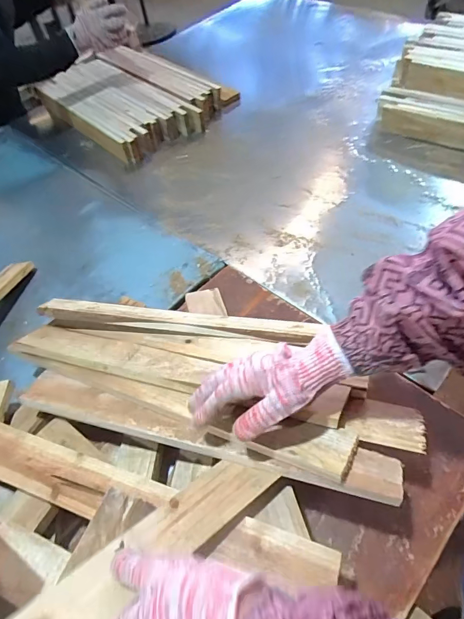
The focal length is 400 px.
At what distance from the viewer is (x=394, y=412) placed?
46.5cm

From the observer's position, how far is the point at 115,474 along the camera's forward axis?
47.0cm

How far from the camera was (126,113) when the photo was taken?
103.6 cm

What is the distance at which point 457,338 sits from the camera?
364 mm

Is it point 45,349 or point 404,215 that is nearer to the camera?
point 45,349

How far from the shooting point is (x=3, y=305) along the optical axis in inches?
30.49

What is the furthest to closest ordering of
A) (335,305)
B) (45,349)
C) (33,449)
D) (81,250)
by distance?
(81,250), (335,305), (45,349), (33,449)

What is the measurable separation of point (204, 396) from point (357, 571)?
0.873 feet

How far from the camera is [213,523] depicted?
0.397 m

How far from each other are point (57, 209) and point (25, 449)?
24.93 inches

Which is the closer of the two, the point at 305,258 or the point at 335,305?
the point at 335,305

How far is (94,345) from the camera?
1.912 ft

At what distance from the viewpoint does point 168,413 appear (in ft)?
1.622

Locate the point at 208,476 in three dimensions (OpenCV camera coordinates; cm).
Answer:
(-2.6, 18.6, 44.2)

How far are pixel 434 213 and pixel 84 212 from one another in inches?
29.73

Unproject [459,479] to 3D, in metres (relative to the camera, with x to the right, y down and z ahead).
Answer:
(0.285, 0.213, 0.497)

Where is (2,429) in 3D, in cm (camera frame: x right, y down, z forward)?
(-30.7, 16.0, 52.9)

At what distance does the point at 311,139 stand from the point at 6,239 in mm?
796

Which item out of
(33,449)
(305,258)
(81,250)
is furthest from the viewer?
(81,250)

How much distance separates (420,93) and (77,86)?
97.6cm

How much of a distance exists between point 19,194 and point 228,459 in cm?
98.8

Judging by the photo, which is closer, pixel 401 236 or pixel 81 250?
pixel 401 236

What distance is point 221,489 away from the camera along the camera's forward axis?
428 millimetres
